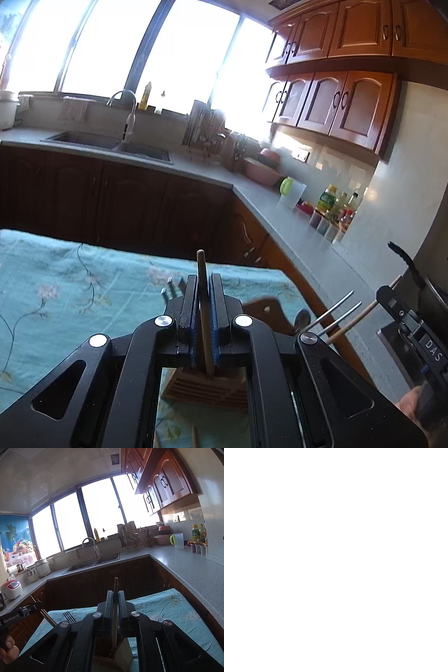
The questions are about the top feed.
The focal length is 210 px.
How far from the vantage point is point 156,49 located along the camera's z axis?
1221 mm

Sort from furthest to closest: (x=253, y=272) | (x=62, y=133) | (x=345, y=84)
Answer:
(x=62, y=133), (x=345, y=84), (x=253, y=272)

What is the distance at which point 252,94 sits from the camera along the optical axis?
1624 mm

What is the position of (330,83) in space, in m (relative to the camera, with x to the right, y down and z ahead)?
(0.622, -0.778, 0.887)

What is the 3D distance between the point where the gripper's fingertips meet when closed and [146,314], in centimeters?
26.2

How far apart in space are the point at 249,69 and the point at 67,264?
1.957 m

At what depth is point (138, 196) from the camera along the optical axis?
106.6cm

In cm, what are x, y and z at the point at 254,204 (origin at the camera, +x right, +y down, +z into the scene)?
(14.0, -9.0, 97.9)

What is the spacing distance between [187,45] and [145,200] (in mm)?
1371

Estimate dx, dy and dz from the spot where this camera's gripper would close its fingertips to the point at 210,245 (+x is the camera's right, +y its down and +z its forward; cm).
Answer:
(-6.8, 9.9, 118.1)

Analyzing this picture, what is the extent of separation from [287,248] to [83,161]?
1022 mm

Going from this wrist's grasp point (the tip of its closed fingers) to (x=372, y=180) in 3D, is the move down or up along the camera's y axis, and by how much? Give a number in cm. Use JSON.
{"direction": "up", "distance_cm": 21.8}

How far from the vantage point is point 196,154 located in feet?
4.752

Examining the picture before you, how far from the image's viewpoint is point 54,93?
1.048 meters

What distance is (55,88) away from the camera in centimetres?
105.3

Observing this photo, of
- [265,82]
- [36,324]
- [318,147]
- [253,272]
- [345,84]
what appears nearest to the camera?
[36,324]

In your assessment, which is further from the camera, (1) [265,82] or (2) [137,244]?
(1) [265,82]

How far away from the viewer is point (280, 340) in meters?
0.076

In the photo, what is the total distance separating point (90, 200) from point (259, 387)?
1.195 metres

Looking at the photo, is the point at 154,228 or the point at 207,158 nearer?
the point at 154,228

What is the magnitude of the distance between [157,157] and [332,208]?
3.449 ft

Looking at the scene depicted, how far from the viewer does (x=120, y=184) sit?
100.1 cm

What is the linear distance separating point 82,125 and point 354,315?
1.821 m

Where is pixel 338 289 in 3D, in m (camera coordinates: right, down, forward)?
(0.350, 0.194, 0.552)

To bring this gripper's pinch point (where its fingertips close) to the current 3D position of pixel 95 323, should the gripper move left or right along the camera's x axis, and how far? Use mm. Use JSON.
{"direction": "left", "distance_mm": 185}

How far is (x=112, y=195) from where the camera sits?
1.013 m

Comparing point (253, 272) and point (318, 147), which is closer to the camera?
point (253, 272)
